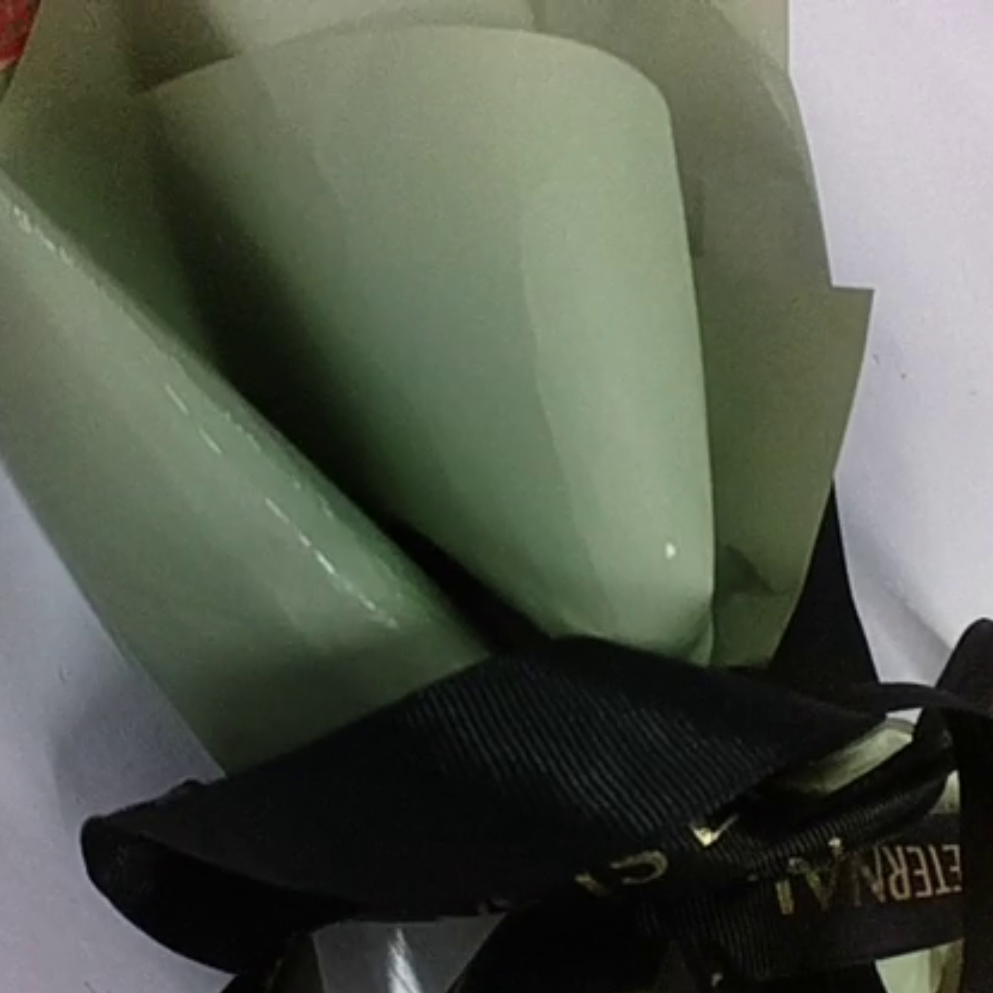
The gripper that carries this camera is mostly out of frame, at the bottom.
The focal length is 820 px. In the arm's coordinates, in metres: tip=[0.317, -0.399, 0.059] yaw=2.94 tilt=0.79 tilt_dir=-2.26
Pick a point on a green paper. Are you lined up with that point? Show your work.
Green paper: pixel (477, 264)
Spot straight below the gripper: (377, 899)
Offset right in the image ≈ -0.013 m (measured parallel to the ground, though from here the point appears right of the landing spot)
Offset up in the image ≈ 0.081 m
Image right, in the arm's axes = (cos(yaw), sin(yaw)) = (cos(2.94), sin(2.94)) = (-0.980, 0.200)
Image up, in the arm's axes = (-sin(yaw), cos(yaw)) = (-0.200, -0.980)
Move = offset right * image right + offset up * image up = -0.013 * (-0.980, 0.200) + 0.081 * (-0.200, -0.980) = (-0.003, -0.082) m
New position = tip + move = (0.317, -0.399) + (-0.003, -0.082) = (0.314, -0.481) m
Distance to move = sqrt((-0.003)^2 + (-0.082)^2) = 0.082 m
Lined up (within 0.02 m)? 0.082 >= 0.02, so no
